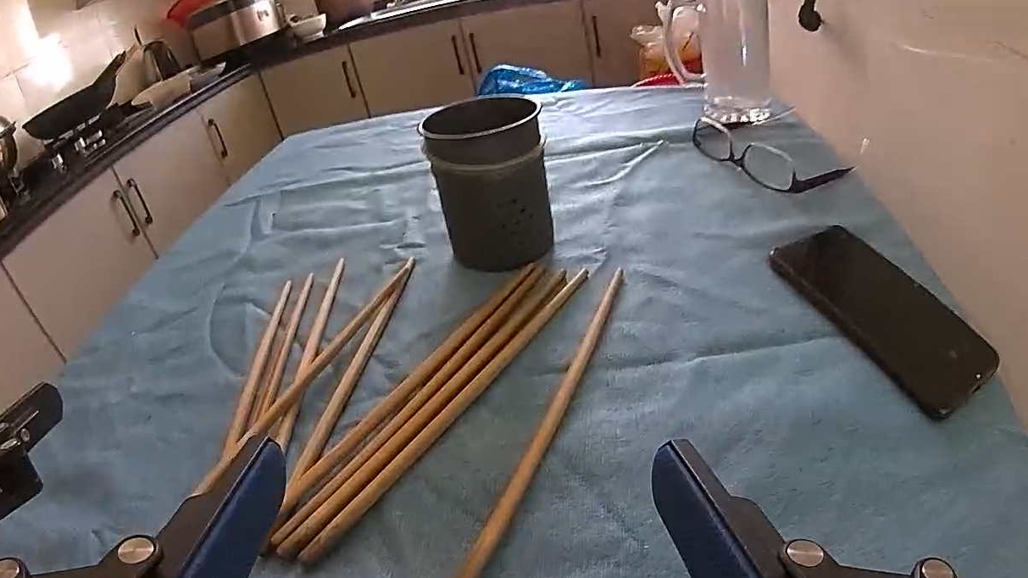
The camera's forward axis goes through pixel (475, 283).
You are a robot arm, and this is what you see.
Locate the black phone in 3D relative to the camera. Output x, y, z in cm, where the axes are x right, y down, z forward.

[23.9, 1.2, 22.7]

